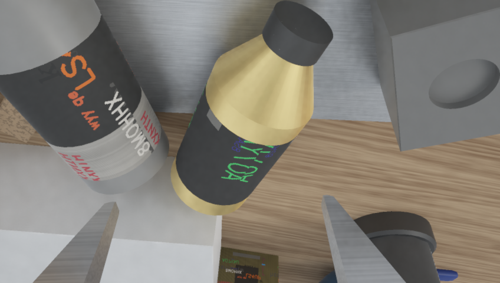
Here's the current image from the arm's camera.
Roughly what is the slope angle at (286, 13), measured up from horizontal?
90°

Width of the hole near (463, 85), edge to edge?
2.7 cm

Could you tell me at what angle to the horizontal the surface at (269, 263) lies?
90°

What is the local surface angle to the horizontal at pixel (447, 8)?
90°

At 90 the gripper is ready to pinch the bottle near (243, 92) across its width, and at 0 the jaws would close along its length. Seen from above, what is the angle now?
67°

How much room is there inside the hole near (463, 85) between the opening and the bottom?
0.4 cm

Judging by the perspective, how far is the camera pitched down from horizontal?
41°

